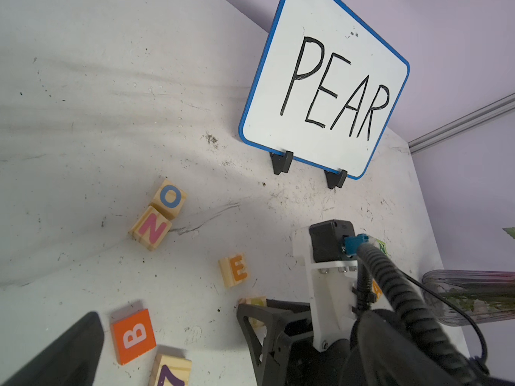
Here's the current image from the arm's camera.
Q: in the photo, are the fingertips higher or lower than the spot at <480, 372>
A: higher
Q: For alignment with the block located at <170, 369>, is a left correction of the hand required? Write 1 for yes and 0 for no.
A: 1
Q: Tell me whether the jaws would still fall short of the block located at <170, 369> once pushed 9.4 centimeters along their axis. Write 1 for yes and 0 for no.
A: 0
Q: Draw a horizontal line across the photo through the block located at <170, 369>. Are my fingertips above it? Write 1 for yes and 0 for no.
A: 1
